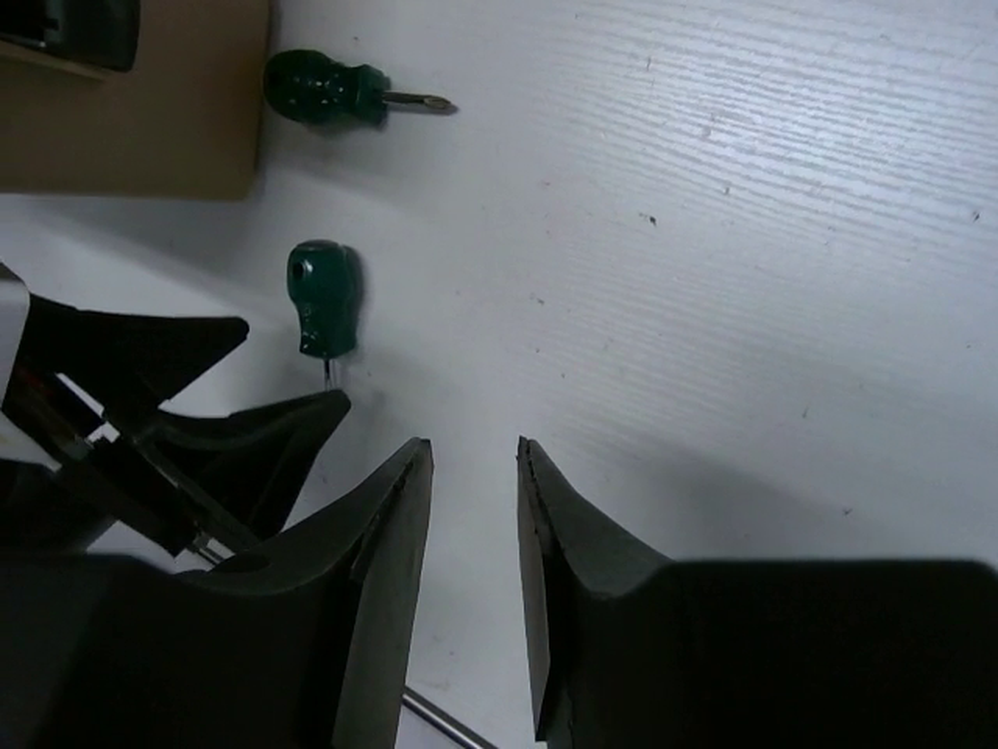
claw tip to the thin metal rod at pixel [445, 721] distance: 27.9 centimeters
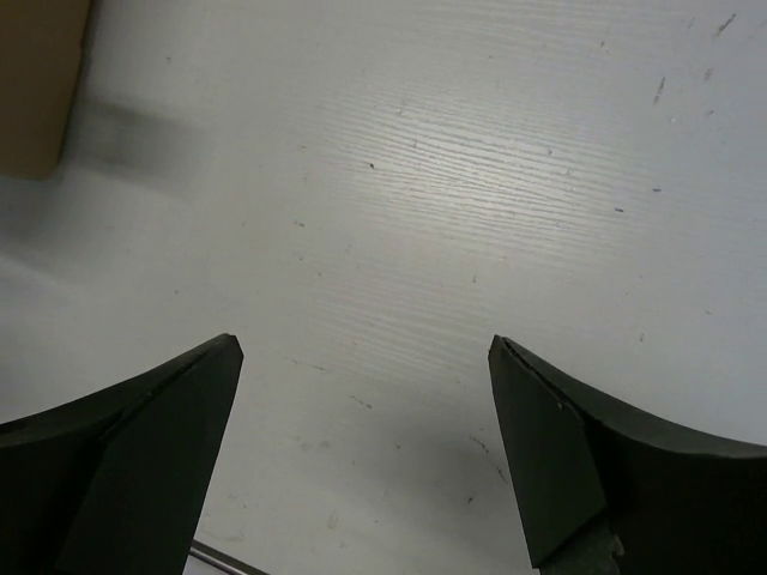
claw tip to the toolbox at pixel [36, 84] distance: 33.6 centimeters
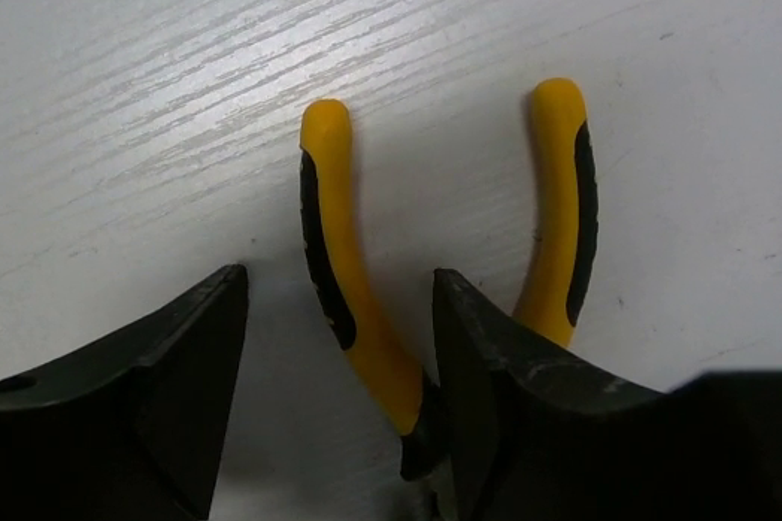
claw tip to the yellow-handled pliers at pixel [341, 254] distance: 1.4 centimeters
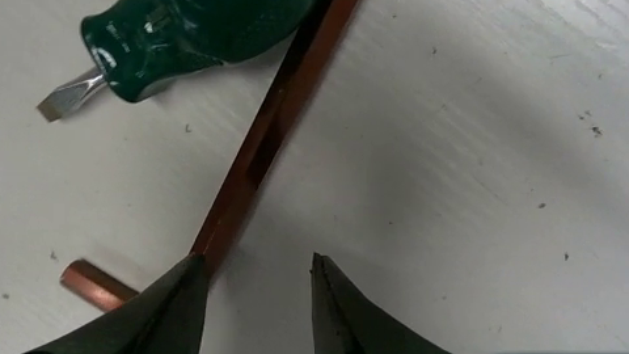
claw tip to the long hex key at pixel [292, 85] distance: 5.2 centimeters
